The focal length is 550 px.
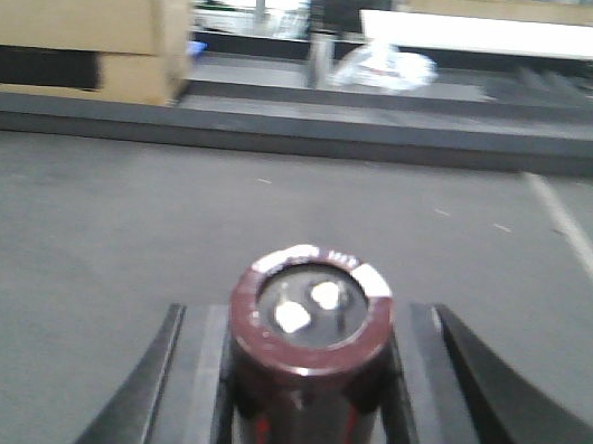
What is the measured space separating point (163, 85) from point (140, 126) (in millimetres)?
91

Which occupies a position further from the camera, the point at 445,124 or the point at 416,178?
the point at 445,124

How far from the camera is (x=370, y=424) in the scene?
11.6 cm

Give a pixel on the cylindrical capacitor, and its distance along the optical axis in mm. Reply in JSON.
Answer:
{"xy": [311, 334], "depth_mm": 98}

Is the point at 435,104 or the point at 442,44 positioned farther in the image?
the point at 442,44

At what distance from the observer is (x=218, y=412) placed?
86 millimetres

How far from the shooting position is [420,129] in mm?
986

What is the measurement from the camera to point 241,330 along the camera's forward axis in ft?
0.321

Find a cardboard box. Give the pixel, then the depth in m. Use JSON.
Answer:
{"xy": [63, 22], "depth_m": 0.976}

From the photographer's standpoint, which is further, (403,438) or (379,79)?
(379,79)

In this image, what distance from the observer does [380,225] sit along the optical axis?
85.1cm

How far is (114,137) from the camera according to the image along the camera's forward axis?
3.477 ft

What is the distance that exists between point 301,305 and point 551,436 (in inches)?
1.79

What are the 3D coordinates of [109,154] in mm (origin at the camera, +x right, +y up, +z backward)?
(-338, 121, -1004)

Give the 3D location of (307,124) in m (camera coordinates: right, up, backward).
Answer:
(0.019, 0.177, -1.000)

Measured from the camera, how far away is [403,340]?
100 mm

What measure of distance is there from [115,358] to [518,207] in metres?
0.669

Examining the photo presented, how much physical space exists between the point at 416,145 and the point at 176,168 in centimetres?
43.5

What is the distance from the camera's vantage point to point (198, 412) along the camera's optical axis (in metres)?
0.085
